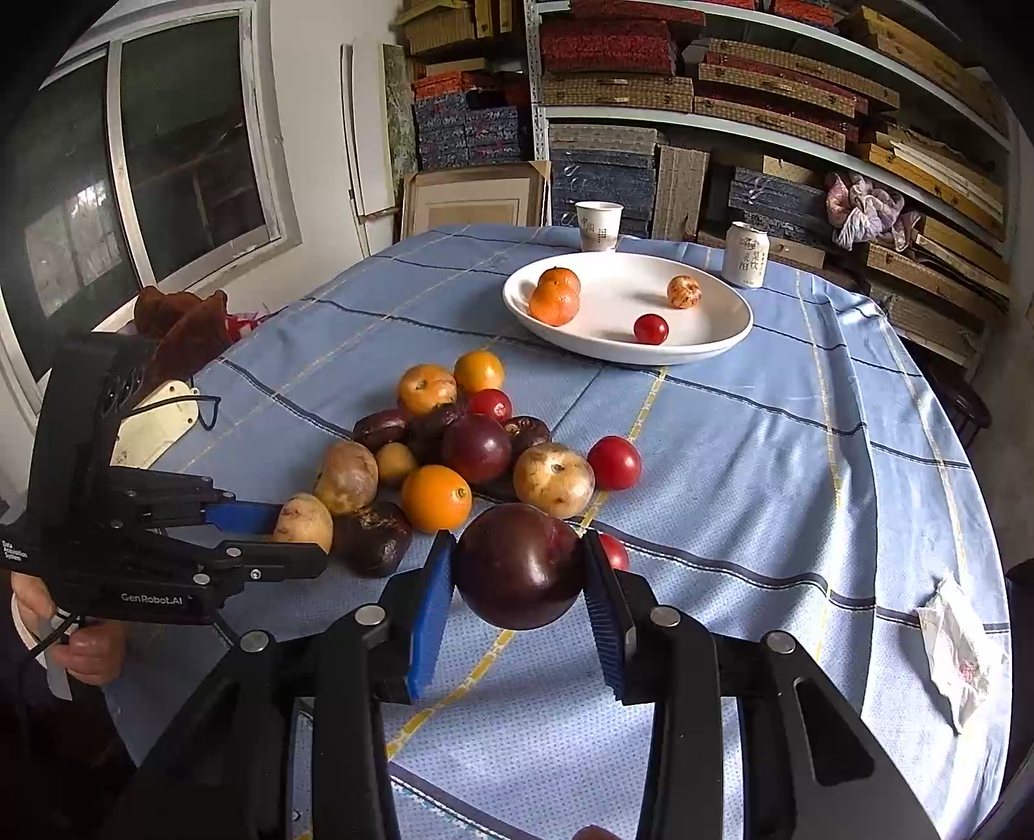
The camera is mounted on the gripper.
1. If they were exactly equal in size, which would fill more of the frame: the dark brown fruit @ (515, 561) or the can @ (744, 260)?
the dark brown fruit
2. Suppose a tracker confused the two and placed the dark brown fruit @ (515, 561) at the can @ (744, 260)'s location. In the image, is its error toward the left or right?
right
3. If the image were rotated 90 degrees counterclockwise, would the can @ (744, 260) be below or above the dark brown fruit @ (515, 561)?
above
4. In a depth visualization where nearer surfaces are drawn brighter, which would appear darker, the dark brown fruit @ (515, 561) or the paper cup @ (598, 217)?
the paper cup
